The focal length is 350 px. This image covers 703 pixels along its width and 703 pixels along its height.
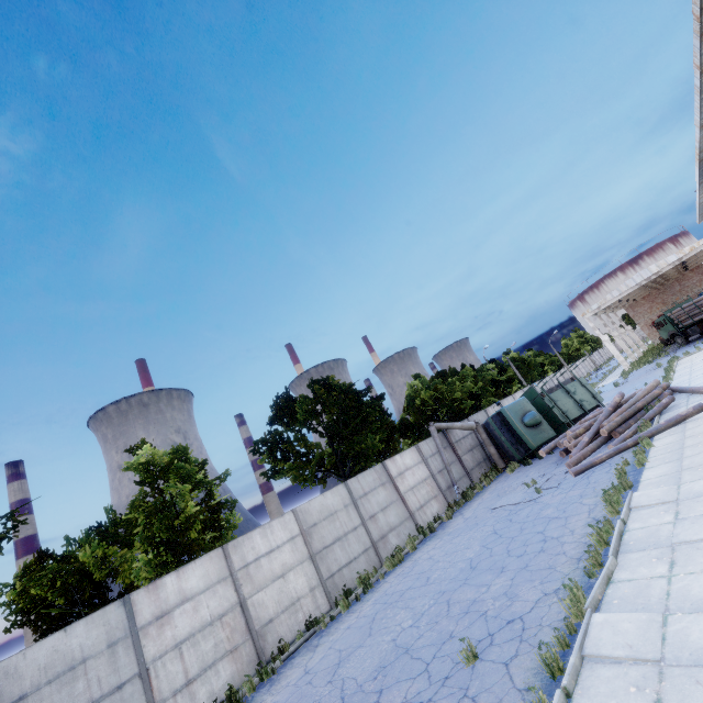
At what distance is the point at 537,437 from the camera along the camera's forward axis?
19875 millimetres

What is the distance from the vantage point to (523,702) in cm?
492

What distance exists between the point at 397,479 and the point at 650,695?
14219 millimetres

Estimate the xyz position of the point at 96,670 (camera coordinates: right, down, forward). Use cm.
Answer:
(-647, 808, 890)

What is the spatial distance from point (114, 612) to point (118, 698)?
6.12 ft

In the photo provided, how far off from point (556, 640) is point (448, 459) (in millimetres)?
15898

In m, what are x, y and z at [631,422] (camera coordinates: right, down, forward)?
(12.86, 3.26, 16.17)

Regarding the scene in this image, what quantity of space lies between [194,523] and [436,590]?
312 inches

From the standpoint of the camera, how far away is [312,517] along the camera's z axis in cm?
1430

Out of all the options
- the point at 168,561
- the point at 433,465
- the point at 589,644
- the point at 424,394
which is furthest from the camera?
the point at 424,394

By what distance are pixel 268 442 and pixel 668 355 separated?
4173 cm

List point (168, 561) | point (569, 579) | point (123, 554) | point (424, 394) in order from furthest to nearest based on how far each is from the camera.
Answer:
point (424, 394), point (123, 554), point (168, 561), point (569, 579)

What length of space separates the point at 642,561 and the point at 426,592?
5.68 m

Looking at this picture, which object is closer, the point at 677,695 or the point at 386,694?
the point at 677,695

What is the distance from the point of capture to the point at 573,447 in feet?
52.4

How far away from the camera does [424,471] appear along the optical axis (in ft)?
63.9

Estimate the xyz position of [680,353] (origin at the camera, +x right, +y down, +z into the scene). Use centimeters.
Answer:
(3118, 16, 3331)

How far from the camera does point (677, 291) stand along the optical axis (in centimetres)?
5219

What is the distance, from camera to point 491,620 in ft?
23.6

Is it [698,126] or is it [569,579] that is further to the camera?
[698,126]

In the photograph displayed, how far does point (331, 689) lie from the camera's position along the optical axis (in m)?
7.75

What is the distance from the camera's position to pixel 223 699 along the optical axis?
32.6ft

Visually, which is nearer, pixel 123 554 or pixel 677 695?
pixel 677 695
